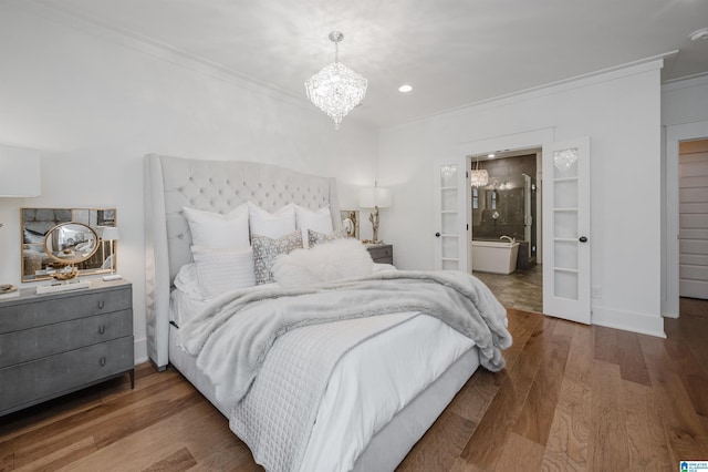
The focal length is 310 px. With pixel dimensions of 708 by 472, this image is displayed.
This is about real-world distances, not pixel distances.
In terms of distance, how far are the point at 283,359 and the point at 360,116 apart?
12.7 feet

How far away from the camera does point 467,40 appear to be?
8.58ft

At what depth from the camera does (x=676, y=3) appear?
7.27 feet

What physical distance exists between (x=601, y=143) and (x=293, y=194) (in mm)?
3394

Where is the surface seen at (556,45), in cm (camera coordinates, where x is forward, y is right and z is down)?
(274, 179, -167)

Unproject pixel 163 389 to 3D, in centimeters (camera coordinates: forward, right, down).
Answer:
(219, -134, 108)

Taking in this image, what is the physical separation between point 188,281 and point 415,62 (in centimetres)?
281

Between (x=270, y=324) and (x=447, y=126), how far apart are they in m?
3.89

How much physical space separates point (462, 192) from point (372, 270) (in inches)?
86.6

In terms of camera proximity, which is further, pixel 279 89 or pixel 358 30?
pixel 279 89

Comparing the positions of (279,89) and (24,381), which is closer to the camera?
(24,381)

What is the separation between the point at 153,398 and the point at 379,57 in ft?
10.6

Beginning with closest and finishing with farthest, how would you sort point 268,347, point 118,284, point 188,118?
point 268,347
point 118,284
point 188,118

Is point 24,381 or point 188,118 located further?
point 188,118

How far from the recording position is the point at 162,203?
2.49 metres

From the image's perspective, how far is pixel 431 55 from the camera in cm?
285

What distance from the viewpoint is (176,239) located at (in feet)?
8.66

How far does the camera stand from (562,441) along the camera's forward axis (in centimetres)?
164

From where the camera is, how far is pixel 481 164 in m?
7.89

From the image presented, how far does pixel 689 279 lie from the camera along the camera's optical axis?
441 centimetres

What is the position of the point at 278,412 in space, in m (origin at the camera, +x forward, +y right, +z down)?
(1.31, -0.32, 0.74)

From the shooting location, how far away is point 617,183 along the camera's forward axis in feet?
10.6

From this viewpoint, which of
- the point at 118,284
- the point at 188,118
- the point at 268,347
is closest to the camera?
the point at 268,347
